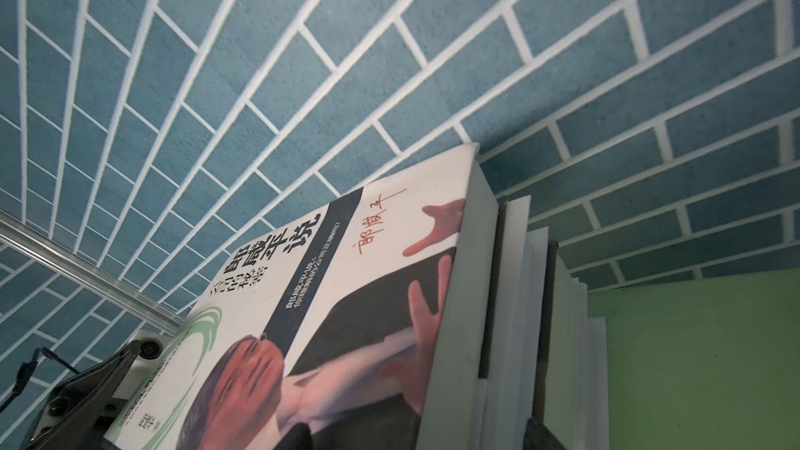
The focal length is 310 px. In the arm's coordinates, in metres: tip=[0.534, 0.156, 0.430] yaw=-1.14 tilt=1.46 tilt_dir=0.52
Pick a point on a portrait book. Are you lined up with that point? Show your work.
Portrait book: pixel (347, 305)
Where the gripper would land, going straight down: (409, 437)
Error right in the picture ≈ -0.018 m
Error up in the picture ≈ 0.049 m
Picture right, in the arm's axes = (cos(yaw), sin(yaw)) = (cos(-1.14), sin(-1.14)) = (0.418, -0.909)
Picture up, in the arm's axes = (-sin(yaw), cos(yaw)) = (0.909, 0.418)
Move = error right × picture right + error up × picture up = -0.018 × (0.418, -0.909) + 0.049 × (0.909, 0.418) = (0.037, 0.037) m
New position = tip + move = (0.534, 0.156) + (0.037, 0.037) = (0.571, 0.193) m
Length of the move = √(0.037² + 0.037²) = 0.052 m
Lined up (within 0.02 m)? 0.052 ≥ 0.02, so no
